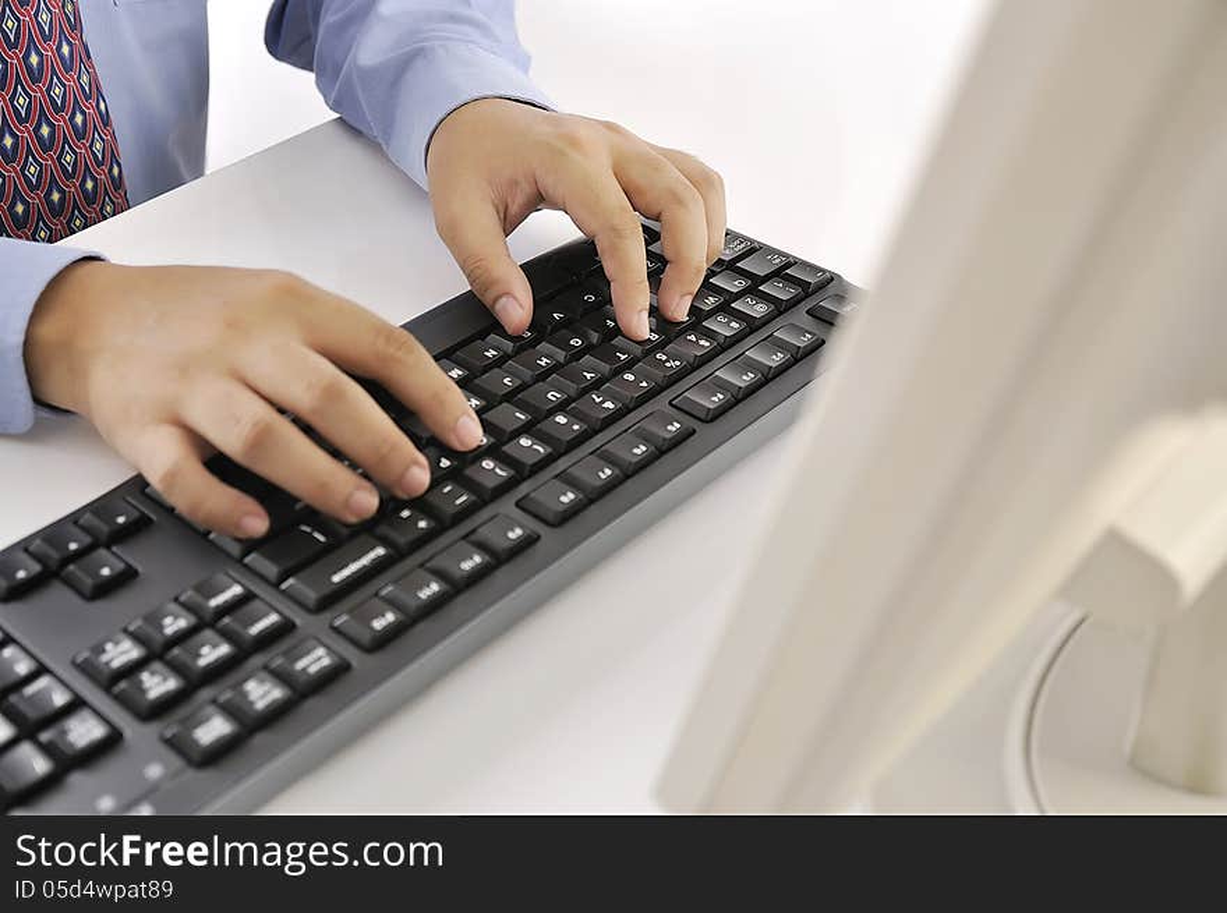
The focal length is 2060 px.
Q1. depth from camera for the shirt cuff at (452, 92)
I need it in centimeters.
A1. about 93.2 cm

